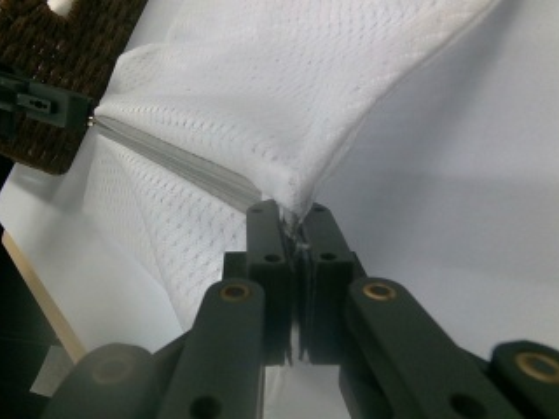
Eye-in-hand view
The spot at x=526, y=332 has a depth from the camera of 4.4 inches.
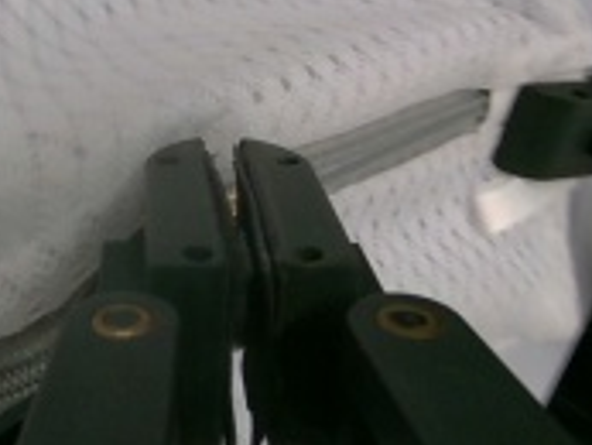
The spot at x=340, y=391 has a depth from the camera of 3.1 inches.
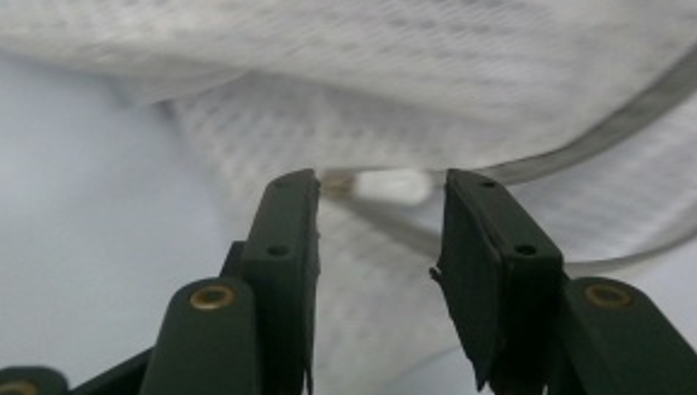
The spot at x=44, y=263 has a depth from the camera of 5.5 inches.
